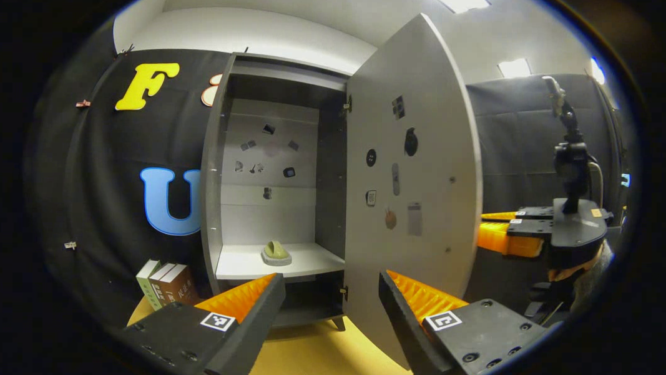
Prompt: Is the surface at (430, 309) located more distant from the camera compared to the surface at (479, 107)? Return a boolean.
Response: False

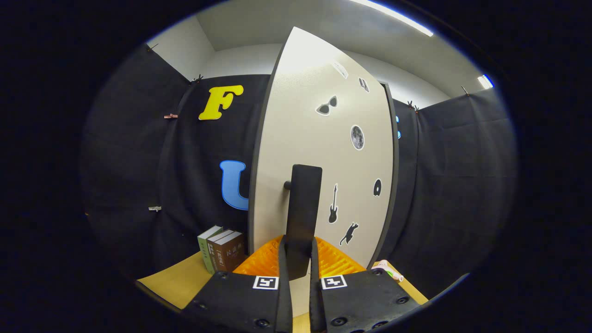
Prompt: Is the sticker-covered door at (323, 162) located more distant from the camera compared to the door handle at (303, 207)? Return a boolean.
Response: True

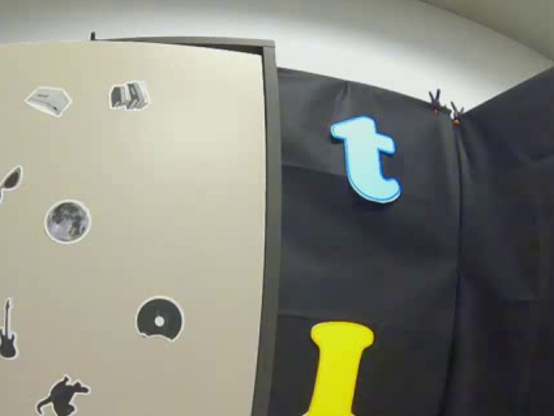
Prompt: Is the surface at (78, 411) located more distant from the camera compared to the surface at (1, 136)? Return a boolean.
Response: False

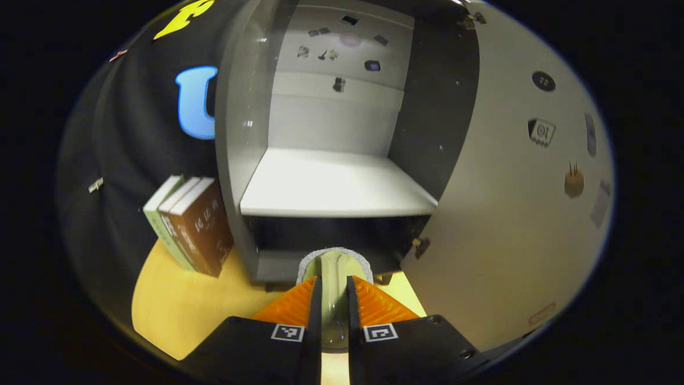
Prompt: Is the surface at (394, 303) located more distant from the camera compared to the open cabinet at (334, 181)? Return a boolean.
Response: False

